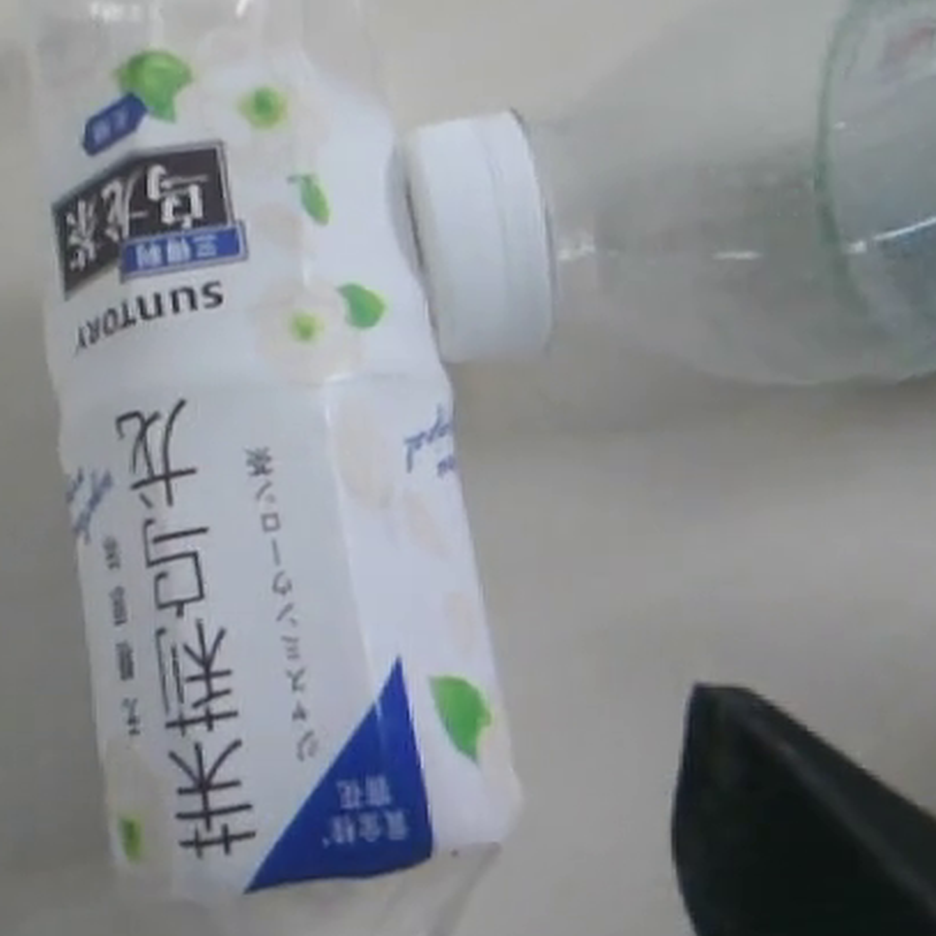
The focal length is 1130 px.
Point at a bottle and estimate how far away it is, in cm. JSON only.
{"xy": [311, 780], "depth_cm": 14.7}
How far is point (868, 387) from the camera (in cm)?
21.9
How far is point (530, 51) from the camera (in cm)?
23.8
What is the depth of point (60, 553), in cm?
21.5
